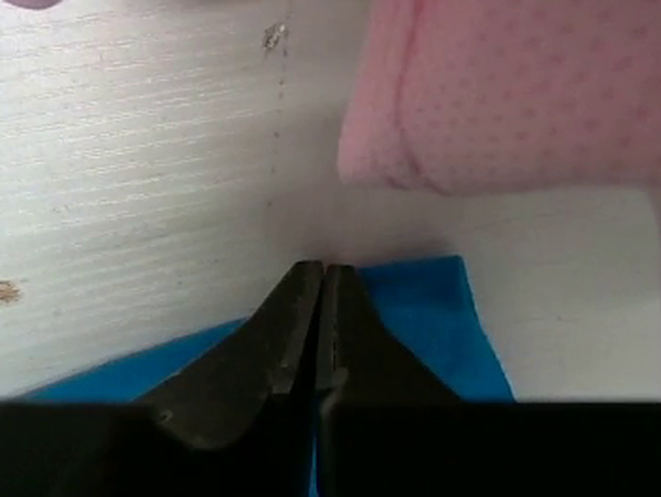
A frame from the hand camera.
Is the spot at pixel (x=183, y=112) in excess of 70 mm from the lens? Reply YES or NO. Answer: YES
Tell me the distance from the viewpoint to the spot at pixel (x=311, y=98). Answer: It's 139 mm away.
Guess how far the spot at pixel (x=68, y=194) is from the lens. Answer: Approximately 143 mm.
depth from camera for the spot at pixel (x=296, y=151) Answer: Looks like 143 mm.
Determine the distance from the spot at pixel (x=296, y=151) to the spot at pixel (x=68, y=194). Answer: About 45 mm.
